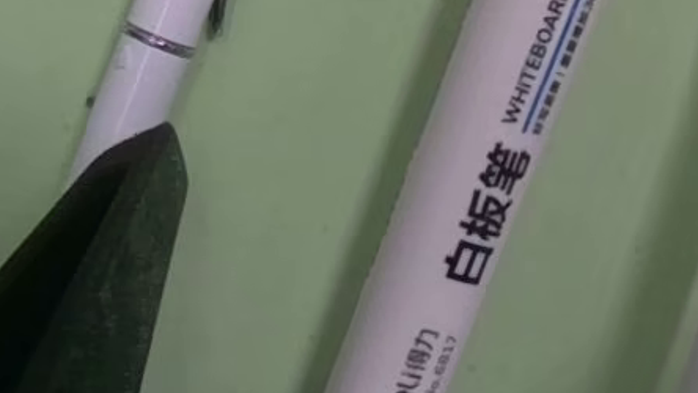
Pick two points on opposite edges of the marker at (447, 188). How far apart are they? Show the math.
True span ≈ 1.4 cm
Edge pixels: (408, 173), (513, 214)
Span in pixels = √((513 - 408)² + (214 - 173)²) = 113 px
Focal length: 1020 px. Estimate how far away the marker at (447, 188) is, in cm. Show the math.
Distance = focal length · true span / span in pixels = 1020 · 1.4 / 113 = 12.6 cm
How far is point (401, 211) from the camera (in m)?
0.13
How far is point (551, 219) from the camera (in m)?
0.14
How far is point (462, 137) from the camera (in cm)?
12.6
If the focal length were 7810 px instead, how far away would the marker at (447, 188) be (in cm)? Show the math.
Distance = focal length · true span / span in pixels = 7810 · 1.4 / 113 = 96.8 cm
